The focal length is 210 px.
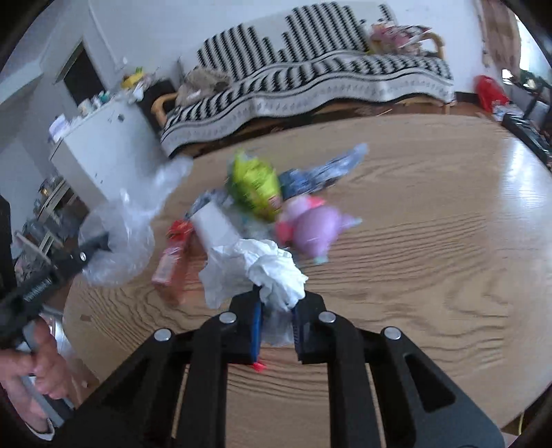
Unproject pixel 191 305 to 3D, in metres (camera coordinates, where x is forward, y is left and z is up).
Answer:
(0.227, 0.103, -0.095)

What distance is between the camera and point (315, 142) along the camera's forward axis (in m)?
0.368

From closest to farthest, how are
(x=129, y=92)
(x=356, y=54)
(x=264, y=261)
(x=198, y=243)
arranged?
(x=264, y=261), (x=198, y=243), (x=356, y=54), (x=129, y=92)

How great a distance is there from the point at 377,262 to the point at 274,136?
35.6 cm

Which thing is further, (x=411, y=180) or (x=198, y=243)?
(x=198, y=243)

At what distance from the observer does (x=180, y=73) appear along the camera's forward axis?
4.253 ft

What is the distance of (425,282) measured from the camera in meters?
0.158

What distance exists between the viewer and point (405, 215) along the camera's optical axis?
211mm

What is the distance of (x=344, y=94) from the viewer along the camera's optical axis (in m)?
0.788

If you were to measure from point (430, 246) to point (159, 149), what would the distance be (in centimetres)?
193.2

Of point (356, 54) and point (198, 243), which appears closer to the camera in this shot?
point (198, 243)

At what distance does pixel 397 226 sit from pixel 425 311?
0.099 m

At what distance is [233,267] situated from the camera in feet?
0.380

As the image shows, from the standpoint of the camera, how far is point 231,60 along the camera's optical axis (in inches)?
43.81

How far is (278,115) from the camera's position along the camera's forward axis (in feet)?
2.951

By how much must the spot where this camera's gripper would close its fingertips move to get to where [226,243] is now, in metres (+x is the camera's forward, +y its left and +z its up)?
(0.099, 0.057, 0.018)

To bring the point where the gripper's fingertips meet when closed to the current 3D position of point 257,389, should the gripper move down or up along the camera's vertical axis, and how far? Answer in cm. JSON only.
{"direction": "down", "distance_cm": 10.8}

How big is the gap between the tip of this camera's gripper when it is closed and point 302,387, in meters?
0.100

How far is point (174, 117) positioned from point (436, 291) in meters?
1.331

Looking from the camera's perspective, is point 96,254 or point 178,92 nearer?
point 96,254

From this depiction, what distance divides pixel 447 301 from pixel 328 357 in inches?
6.22

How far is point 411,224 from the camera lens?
0.660 ft

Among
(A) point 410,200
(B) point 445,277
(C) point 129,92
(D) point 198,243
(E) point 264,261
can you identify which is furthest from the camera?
(C) point 129,92

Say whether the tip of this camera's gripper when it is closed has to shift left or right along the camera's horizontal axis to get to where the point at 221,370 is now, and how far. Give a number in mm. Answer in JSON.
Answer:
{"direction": "left", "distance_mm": 18}

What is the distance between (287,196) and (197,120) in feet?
3.150

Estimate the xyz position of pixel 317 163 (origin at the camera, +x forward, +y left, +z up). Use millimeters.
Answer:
(324, -64, 101)

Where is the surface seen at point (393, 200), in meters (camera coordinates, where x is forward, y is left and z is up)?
(0.230, -0.142, 0.032)
